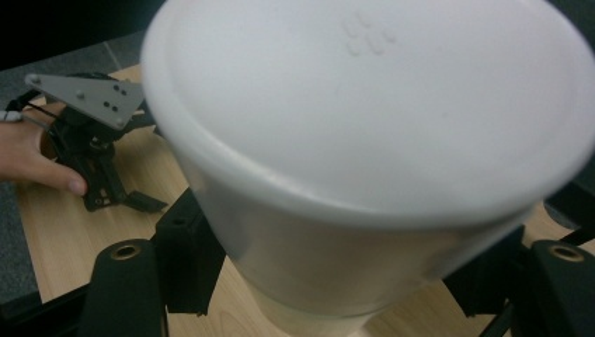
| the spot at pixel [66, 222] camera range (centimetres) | 32.7 |
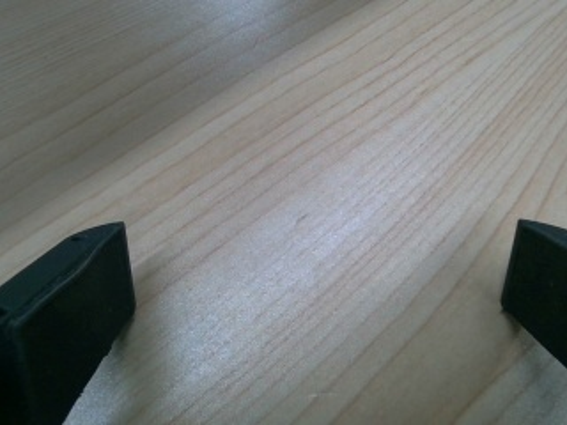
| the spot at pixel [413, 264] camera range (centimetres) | 13.1 |
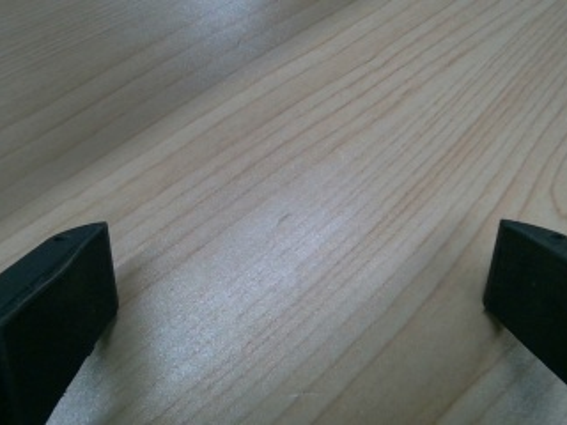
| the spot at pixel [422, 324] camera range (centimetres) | 12.4 |
